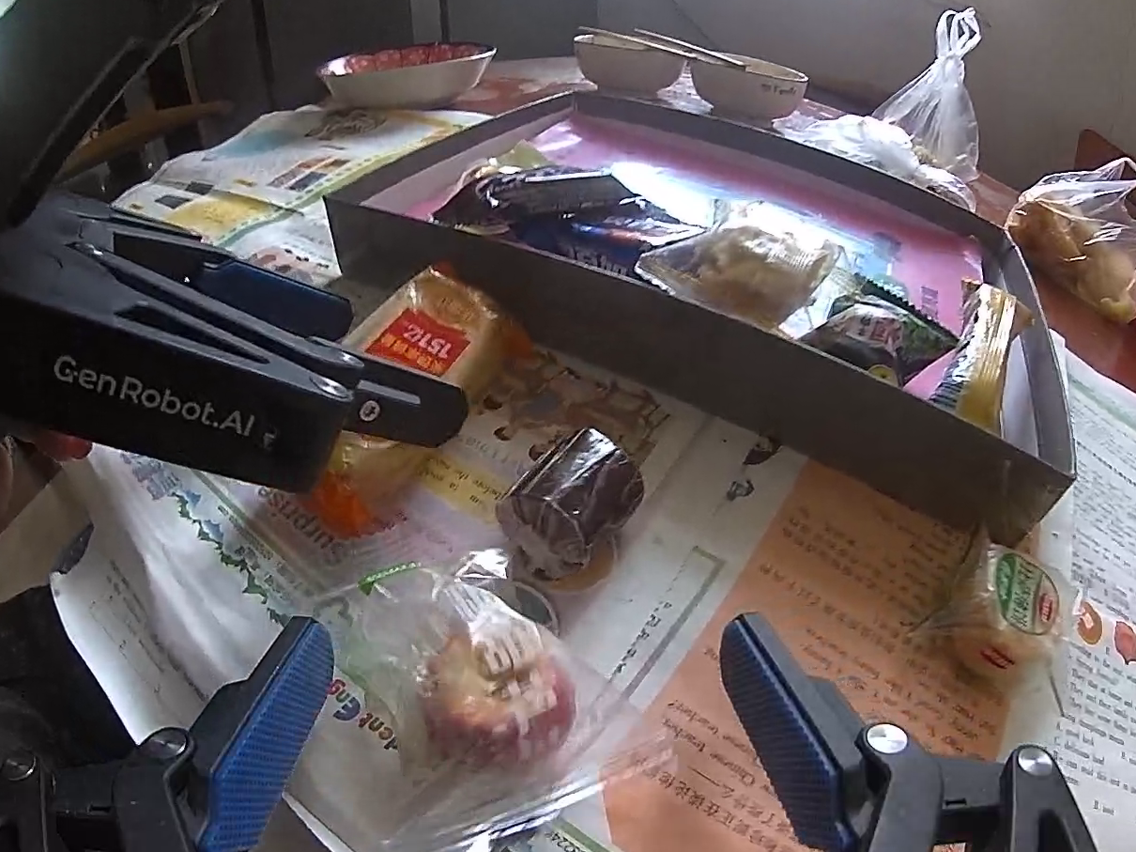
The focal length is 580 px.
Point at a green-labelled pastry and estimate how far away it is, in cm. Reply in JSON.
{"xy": [1007, 609], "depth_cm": 10.9}
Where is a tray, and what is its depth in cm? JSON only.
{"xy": [679, 364], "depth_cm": 18.0}
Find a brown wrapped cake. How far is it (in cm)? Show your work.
Position in the image: (571, 501)
Opposite edges: (526, 470), (601, 542)
Apparent span = √((601 − 526)² + (542 − 470)²) = 104 px
Real span ≈ 2.5 cm
Distance from the camera = focal length × real span / apparent span = 580 × 2.5 / 104 = 13.9 cm
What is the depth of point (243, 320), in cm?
10.1
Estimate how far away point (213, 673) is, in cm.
12.4
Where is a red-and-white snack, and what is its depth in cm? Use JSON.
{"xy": [491, 684], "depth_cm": 11.0}
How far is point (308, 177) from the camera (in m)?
0.33
